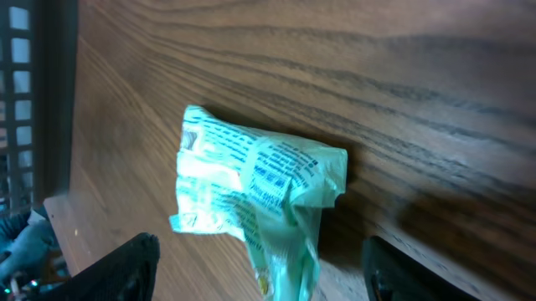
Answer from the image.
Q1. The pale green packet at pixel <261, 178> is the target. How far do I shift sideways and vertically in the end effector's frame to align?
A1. Left: 0.001 metres and up: 0.021 metres.

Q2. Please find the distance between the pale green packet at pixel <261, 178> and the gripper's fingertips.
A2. 0.025 metres.

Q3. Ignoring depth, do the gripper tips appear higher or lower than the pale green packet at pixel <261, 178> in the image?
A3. Lower.

